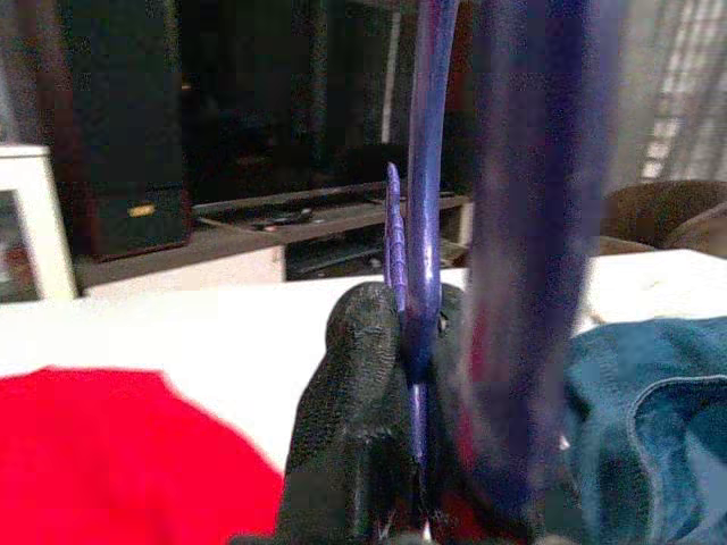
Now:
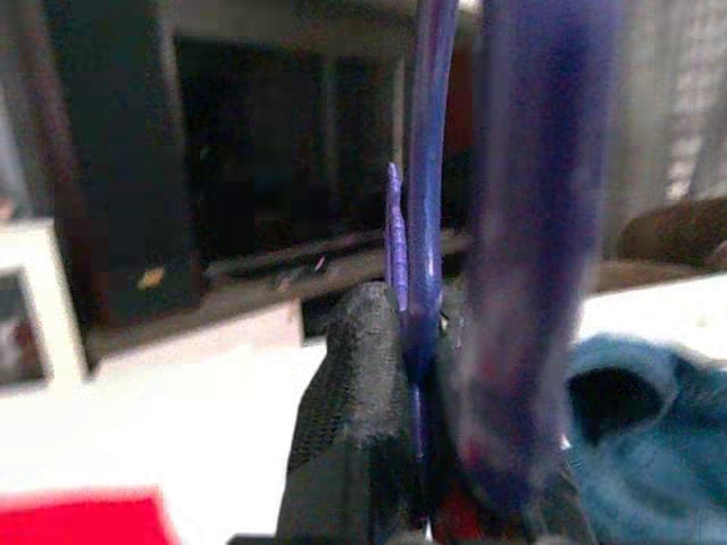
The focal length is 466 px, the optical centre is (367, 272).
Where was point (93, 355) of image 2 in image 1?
[83, 282]
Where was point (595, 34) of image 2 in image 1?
on the gripper
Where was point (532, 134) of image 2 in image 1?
on the gripper
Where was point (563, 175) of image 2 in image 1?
on the gripper
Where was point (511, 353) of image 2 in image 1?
on the gripper
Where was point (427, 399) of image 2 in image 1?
on the gripper
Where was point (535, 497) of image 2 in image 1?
on the gripper
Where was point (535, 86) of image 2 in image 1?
on the gripper
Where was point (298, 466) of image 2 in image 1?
on the gripper
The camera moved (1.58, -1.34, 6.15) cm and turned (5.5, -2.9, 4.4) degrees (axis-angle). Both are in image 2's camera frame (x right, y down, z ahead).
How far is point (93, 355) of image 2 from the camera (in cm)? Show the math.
Same point in image 1: (83, 282)
Lens distortion: small
With the camera's turn undone = (83, 282) rotated by (-5.5, 2.9, -4.4) degrees = (115, 347)
Shift in x = 115 − 93 = 22 px
Pixels from centre = 115 − 367 = -252 px
Depth = (focal length × move right − pixels from centre × move ahead) ÷ shift = (466 × 1.58 − (-252) × 6.15) ÷ 22 = (736.28 − (-1549.8)) ÷ 22 = 2286.08 ÷ 22 = 103.9 cm
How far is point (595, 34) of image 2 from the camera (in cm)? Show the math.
Same point in image 1: it moves with the camera, so can't triangulate
Estimated depth ≈ 4.7 cm
